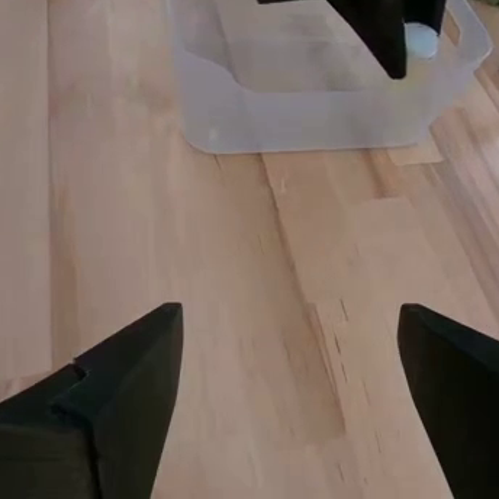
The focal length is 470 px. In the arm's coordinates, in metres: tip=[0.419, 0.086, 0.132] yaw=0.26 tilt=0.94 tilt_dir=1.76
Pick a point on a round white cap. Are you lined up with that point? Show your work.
Round white cap: pixel (421, 36)
Where the gripper would land if lowered vertically: (246, 440)
Offset right in the picture ≈ 0.108 m
Offset up in the picture ≈ 0.237 m
Picture right, in the arm's axes = (cos(yaw), sin(yaw)) = (cos(0.26), sin(0.26)) = (0.966, 0.257)
Picture up, in the arm's axes = (-sin(yaw), cos(yaw)) = (-0.257, 0.966)
Move = offset right × picture right + offset up × picture up = 0.108 × (0.966, 0.257) + 0.237 × (-0.257, 0.966) = (0.043, 0.257) m
Goal = tip + move = (0.419, 0.086) + (0.043, 0.257) = (0.462, 0.343) m
Length of the move = √(0.043² + 0.257²) = 0.261 m
Lined up (within 0.02 m)? 0.261 ≥ 0.02, so no
